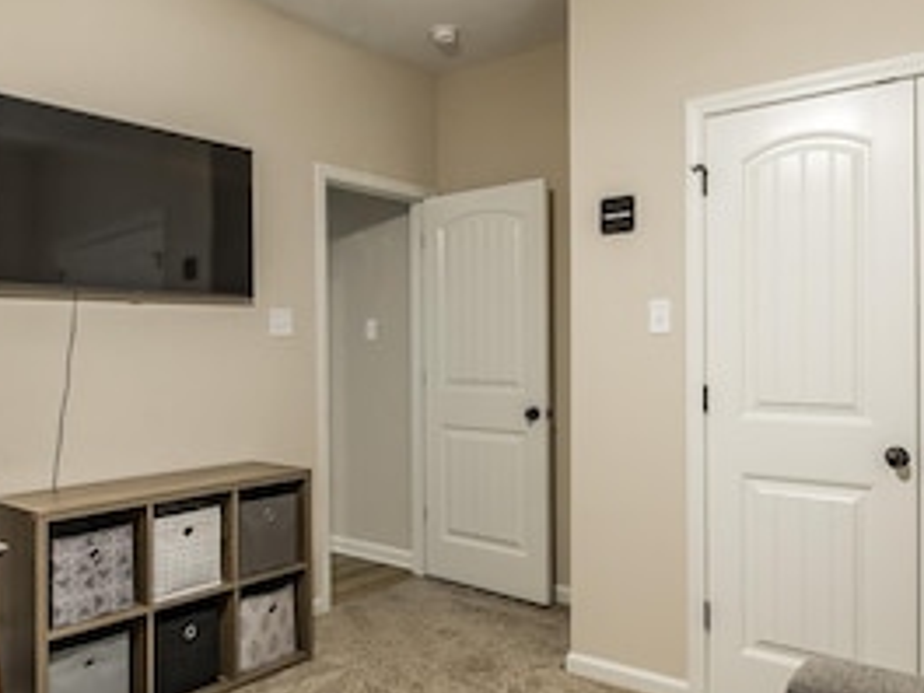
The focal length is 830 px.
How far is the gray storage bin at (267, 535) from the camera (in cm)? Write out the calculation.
Opposite edges: (269, 486), (269, 573)
Actual span ≈ 32.9 cm
Span in the image = 573 − 486 = 87 px
Distance from the camera = focal length × actual span / span in the image = 830 × 32.9 / 87 = 313.9 cm
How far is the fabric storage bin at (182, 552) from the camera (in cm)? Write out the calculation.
Opposite edges: (187, 508), (186, 594)
Actual span ≈ 30.0 cm
Span in the image = √((187 − 186)² + (594 − 508)²) = 86 px
Distance from the camera = focal length × actual span / span in the image = 830 × 30.0 / 86 = 289.5 cm
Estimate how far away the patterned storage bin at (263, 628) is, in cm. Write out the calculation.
Opposite edges: (268, 590), (268, 669)
Actual span ≈ 30.0 cm
Span in the image = 669 − 590 = 79 px
Distance from the camera = focal length × actual span / span in the image = 830 × 30.0 / 79 = 315.2 cm
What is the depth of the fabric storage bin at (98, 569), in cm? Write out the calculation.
Opposite edges: (93, 527), (93, 621)
Actual span ≈ 29.7 cm
Span in the image = 621 − 527 = 94 px
Distance from the camera = focal length × actual span / span in the image = 830 × 29.7 / 94 = 262.2 cm
